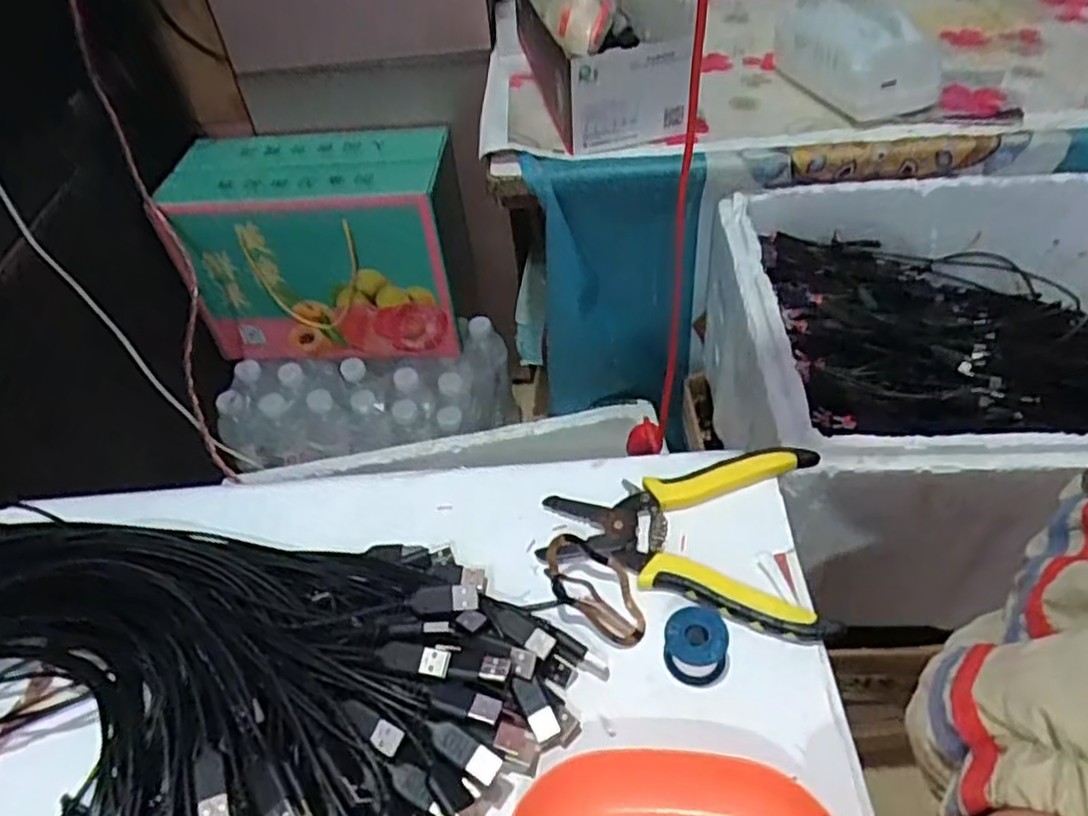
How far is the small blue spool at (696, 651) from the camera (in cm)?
36.6
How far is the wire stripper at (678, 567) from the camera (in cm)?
42.1
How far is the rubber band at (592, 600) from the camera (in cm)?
39.1
